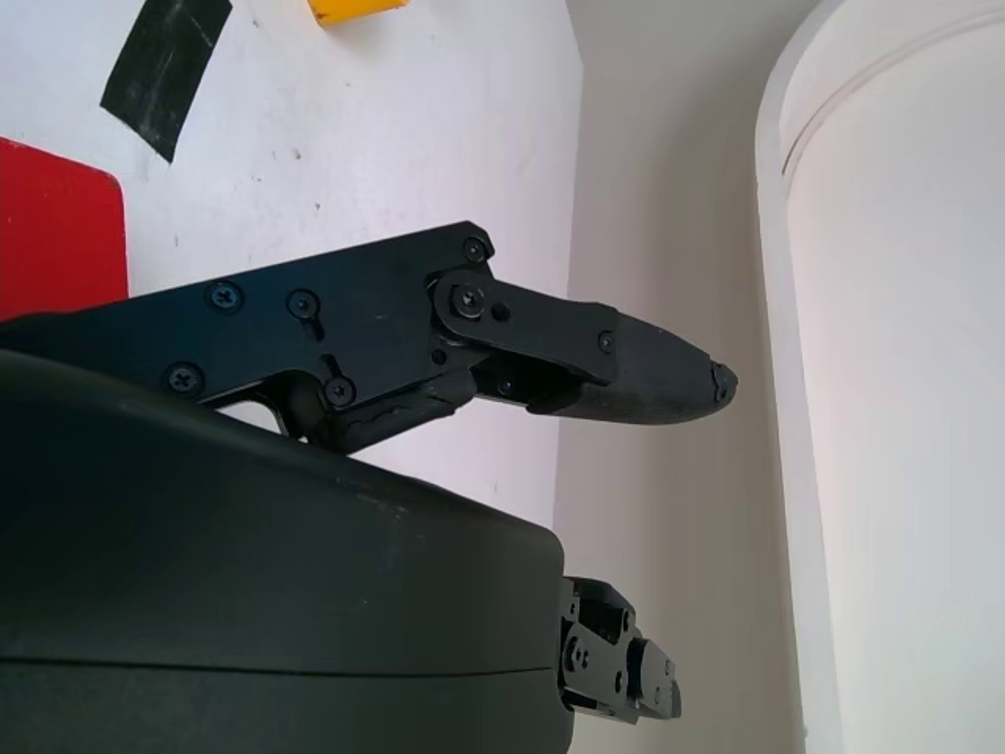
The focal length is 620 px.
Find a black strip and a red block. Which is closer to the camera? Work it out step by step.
Black strip: pixel (162, 62), depth ≈ 22.7 cm
Red block: pixel (60, 204), depth ≈ 14.3 cm
Depths: 14.3 < 22.7
Closer: red block
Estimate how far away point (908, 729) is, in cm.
56.5
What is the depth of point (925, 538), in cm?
61.6
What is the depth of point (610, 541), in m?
0.705
